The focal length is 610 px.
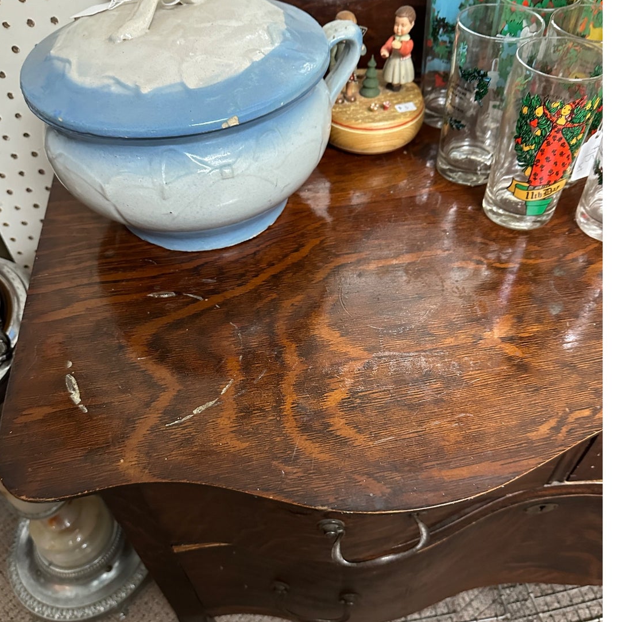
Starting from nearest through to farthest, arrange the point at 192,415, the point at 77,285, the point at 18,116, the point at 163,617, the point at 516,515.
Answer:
the point at 192,415, the point at 77,285, the point at 516,515, the point at 18,116, the point at 163,617

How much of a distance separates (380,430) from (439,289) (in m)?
0.18

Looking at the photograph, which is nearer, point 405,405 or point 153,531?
point 405,405

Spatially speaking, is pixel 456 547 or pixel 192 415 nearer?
pixel 192 415

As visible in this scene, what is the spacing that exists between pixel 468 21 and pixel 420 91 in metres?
0.10

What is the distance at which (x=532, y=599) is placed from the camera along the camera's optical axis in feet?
3.76

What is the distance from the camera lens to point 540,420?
0.52 metres

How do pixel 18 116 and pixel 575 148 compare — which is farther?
pixel 18 116

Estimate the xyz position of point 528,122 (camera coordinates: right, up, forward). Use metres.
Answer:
(0.22, 0.19, 0.64)

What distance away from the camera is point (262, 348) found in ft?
1.90

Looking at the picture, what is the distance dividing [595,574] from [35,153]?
1.11m

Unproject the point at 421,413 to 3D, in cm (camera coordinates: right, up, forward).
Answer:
(10, -9, 52)

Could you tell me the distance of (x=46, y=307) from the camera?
2.06 feet

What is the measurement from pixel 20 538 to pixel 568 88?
1.22 metres

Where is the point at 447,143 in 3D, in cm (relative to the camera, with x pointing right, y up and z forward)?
(17, 21, 77)

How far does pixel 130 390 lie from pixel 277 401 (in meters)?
0.14

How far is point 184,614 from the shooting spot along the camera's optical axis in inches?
35.0

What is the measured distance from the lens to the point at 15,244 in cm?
112

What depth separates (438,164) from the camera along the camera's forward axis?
0.78m

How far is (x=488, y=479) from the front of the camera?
0.49 metres

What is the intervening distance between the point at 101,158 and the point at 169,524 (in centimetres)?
40

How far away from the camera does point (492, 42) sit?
695mm

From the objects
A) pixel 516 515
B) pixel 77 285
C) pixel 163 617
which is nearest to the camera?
pixel 77 285
